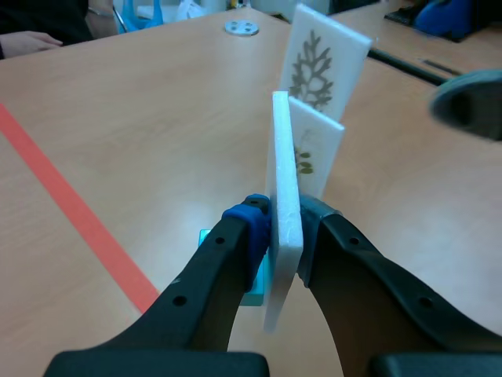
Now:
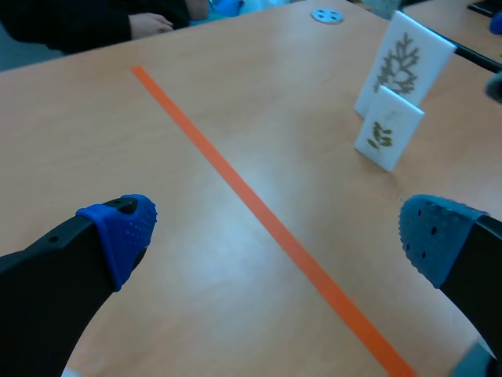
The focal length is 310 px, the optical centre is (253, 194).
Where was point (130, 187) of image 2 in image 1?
out of view
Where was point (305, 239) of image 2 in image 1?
hidden
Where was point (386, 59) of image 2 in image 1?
[296, 65]
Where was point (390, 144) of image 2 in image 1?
[311, 170]
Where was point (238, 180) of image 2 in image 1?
[107, 240]
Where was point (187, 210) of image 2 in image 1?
[16, 301]
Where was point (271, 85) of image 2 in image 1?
[167, 106]
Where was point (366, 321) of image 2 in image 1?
out of view
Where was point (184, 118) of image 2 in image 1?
[41, 157]
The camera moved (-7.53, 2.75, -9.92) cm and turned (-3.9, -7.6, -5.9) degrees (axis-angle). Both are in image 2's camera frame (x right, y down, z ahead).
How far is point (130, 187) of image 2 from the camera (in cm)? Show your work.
Match in image 1: out of view, so can't triangulate
Depth: about 36.8 cm
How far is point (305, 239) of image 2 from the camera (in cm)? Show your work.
Match in image 1: hidden, so can't triangulate
Depth: about 34.3 cm
